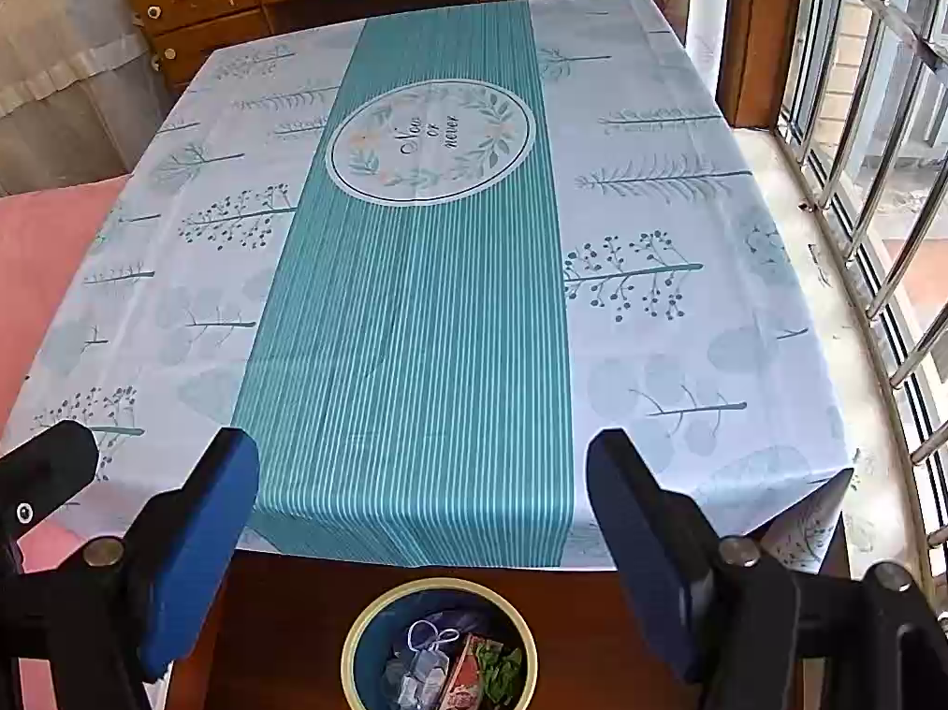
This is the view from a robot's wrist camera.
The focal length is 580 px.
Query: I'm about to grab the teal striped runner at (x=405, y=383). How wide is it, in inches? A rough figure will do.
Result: approx. 9 inches
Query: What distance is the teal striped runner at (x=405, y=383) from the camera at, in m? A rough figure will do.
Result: approx. 0.38 metres
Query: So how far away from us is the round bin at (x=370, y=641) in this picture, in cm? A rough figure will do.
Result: approx. 65 centimetres
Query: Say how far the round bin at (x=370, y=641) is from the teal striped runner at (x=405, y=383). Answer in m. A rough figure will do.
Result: approx. 0.50 metres
